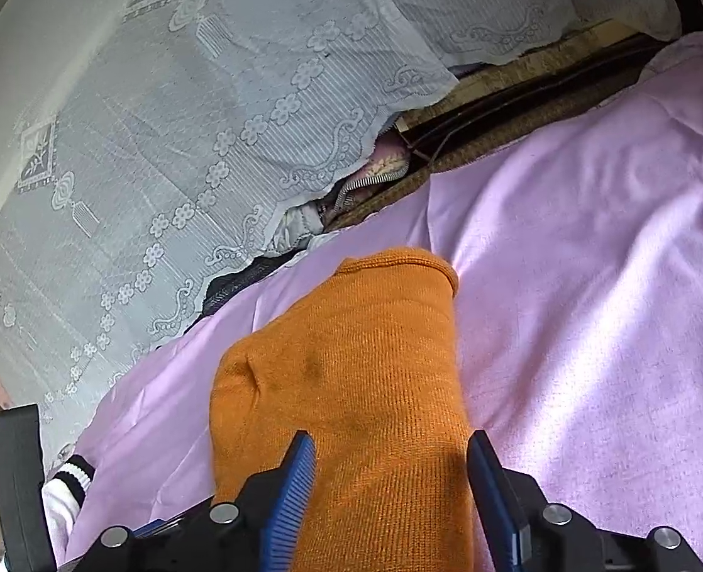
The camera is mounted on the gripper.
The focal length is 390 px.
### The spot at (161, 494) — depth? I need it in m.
approximately 0.290 m

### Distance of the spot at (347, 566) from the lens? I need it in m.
approximately 0.095 m

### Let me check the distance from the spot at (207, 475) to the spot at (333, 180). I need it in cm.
approximately 44.7 cm

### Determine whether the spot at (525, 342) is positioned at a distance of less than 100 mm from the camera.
no

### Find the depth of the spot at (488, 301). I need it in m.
approximately 0.232 m

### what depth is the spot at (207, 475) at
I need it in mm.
approximately 272 mm

